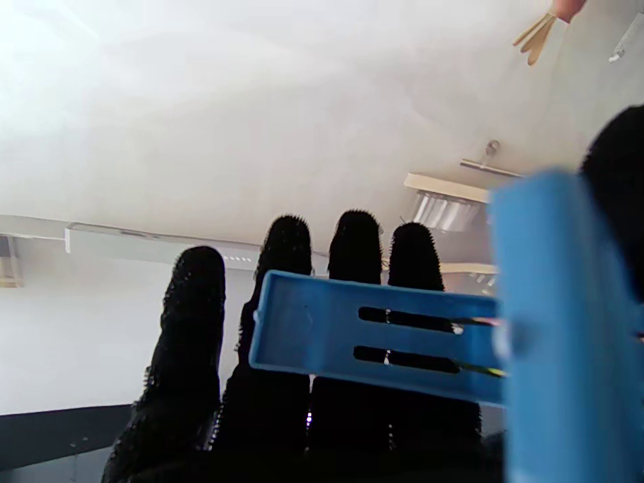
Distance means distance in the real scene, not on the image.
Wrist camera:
<question>Pixel column 191, row 192 is how far from pixel column 263, row 41? No need to be exact.</question>
<answer>26 cm</answer>
<question>Identify whichever of pixel column 263, row 41 and pixel column 532, row 25 lies farther from the camera.</question>
<answer>pixel column 532, row 25</answer>
<question>Quick sanity check: pixel column 526, row 153 more than 200 cm out from the camera?</question>
<answer>nope</answer>
<question>Pixel column 52, row 383 is it farther from camera than pixel column 191, row 192?</question>
<answer>yep</answer>
<question>So how far away from us is pixel column 58, row 272 in this picture? No need to be exact.</question>
<answer>62 cm</answer>
